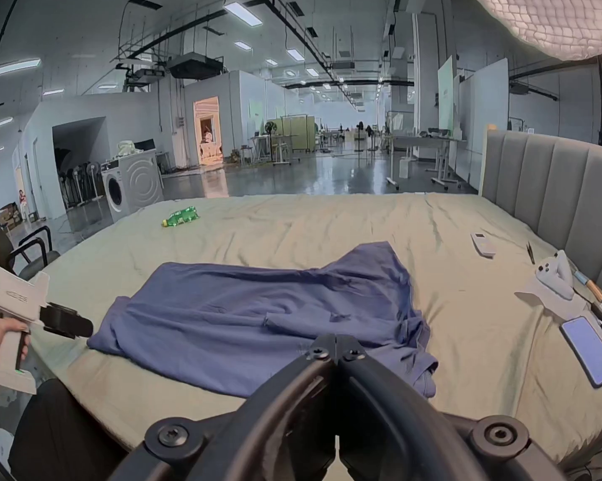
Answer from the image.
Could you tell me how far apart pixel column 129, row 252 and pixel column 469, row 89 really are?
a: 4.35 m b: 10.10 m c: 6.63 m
a
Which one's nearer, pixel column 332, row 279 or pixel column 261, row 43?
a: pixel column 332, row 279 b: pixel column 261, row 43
a
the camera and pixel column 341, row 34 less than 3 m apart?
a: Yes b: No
b
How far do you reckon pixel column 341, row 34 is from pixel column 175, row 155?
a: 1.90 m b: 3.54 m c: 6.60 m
c
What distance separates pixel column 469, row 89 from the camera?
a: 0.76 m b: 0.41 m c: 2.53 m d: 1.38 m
c
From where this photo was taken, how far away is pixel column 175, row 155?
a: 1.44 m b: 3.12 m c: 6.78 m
c
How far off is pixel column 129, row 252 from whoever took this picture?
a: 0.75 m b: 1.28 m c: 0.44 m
a
